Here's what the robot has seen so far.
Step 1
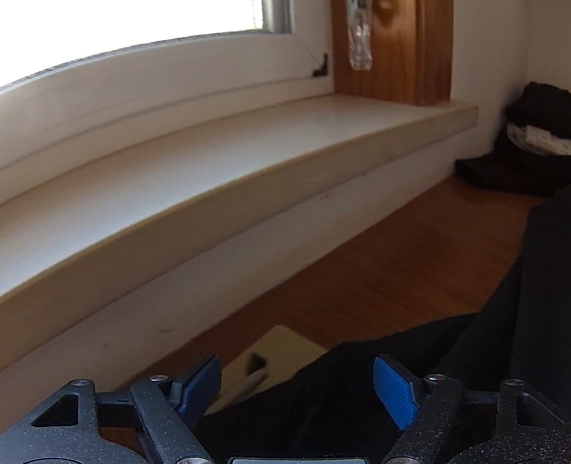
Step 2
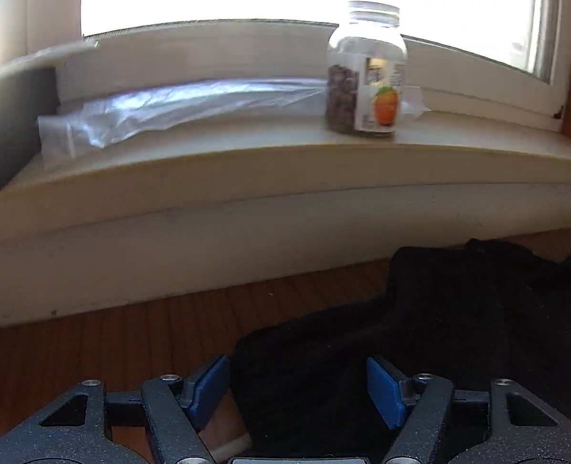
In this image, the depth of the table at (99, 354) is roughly 0.193 m.
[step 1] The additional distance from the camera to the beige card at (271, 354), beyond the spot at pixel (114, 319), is 0.035 m.
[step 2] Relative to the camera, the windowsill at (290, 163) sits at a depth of 0.181 m.
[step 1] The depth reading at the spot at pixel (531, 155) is 0.490 m.
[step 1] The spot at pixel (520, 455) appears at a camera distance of 0.047 m.
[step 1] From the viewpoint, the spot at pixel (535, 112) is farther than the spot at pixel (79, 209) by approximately 0.343 m.
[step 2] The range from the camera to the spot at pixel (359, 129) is 0.201 m.
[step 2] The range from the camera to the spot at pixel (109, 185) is 0.155 m.
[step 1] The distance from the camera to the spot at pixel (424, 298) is 0.245 m.
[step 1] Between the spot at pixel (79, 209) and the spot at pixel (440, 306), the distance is 0.236 m.
